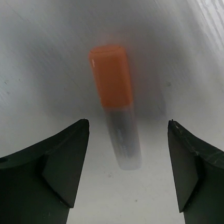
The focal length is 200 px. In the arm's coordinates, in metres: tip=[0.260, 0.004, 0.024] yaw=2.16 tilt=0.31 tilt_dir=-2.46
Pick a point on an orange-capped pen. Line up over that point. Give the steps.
Orange-capped pen: pixel (112, 81)
Spot straight below the gripper: (127, 119)
Offset right in the picture ≈ -0.008 m
Offset up in the picture ≈ 0.034 m
Picture right, in the arm's axes = (cos(yaw), sin(yaw)) = (cos(2.16), sin(2.16)) = (-0.556, 0.831)
Picture up, in the arm's axes = (-sin(yaw), cos(yaw)) = (-0.831, -0.556)
Move = offset right * picture right + offset up * picture up = -0.008 * (-0.556, 0.831) + 0.034 * (-0.831, -0.556) = (-0.024, -0.026) m
Goal = tip + move = (0.260, 0.004) + (-0.024, -0.026) = (0.236, -0.022) m
Length of the move = sqrt((-0.024)^2 + (-0.026)^2) = 0.035 m
Lined up before the move (within 0.02 m)? 0.035 >= 0.02, so no
